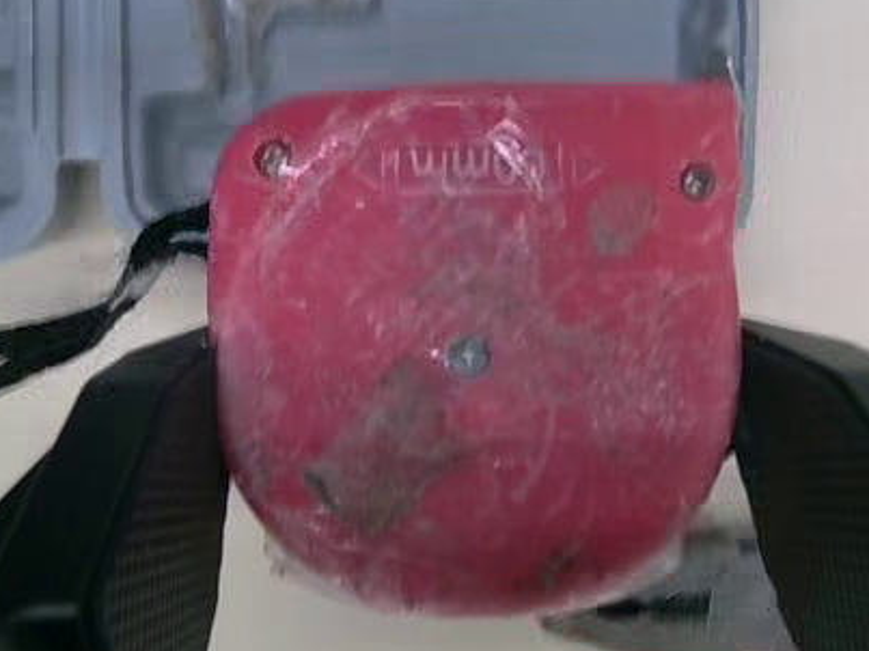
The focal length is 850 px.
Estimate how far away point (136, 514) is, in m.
0.066
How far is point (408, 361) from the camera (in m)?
0.089
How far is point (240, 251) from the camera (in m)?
0.091
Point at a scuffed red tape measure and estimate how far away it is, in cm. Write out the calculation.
Location: (473, 305)
Edge pixels: (474, 87), (479, 613)
Apparent size = sqrt((479 - 474)^2 + (613 - 87)^2) = 526 px
Actual size: about 5.6 cm
Depth = focal length * actual size / apparent size = 850 * 5.6 / 526 = 9.0 cm
